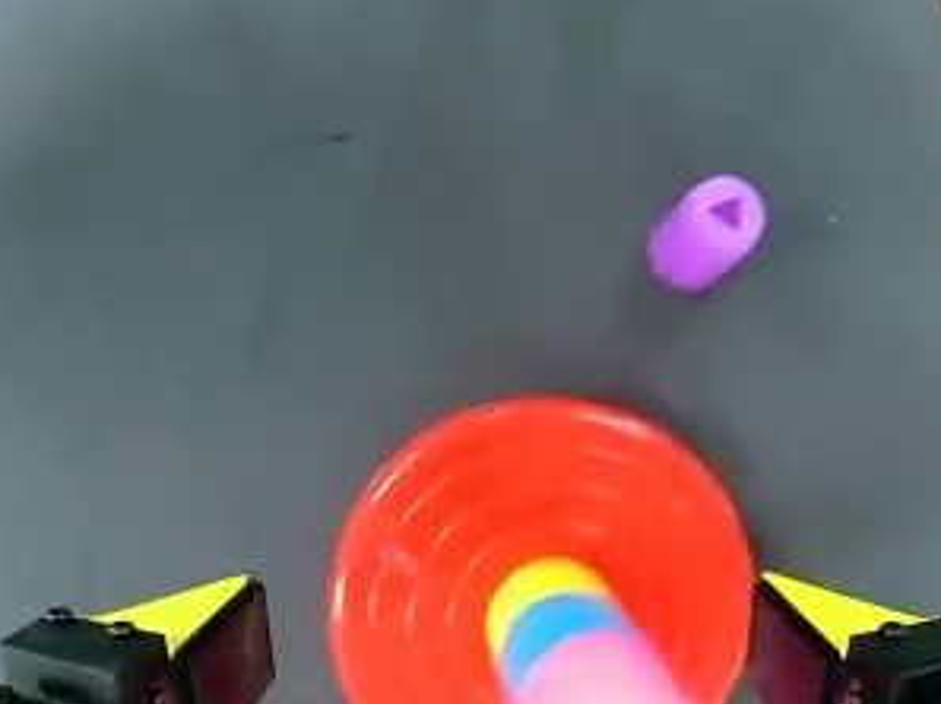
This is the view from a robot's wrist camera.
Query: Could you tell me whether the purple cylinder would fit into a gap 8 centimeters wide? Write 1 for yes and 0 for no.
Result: 1
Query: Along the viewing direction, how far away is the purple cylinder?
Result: That's 24.2 centimeters.
